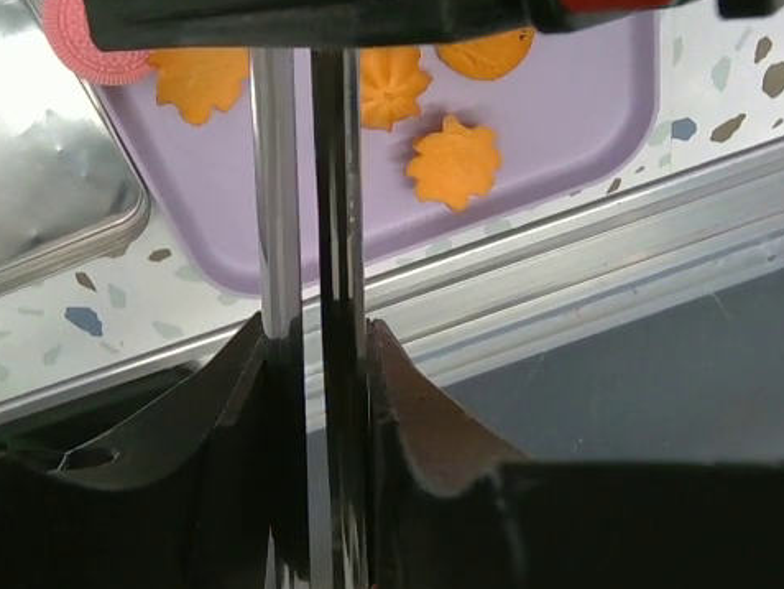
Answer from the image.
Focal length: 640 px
Question: If the photo were rotated 360 degrees, which side would the pink round located at (110, 68) end up on, right or left?
Answer: left

Question: If a hook dragged the lilac tray located at (571, 115) horizontally until it lined up with the picture's centre, would it move right or left?
Answer: left

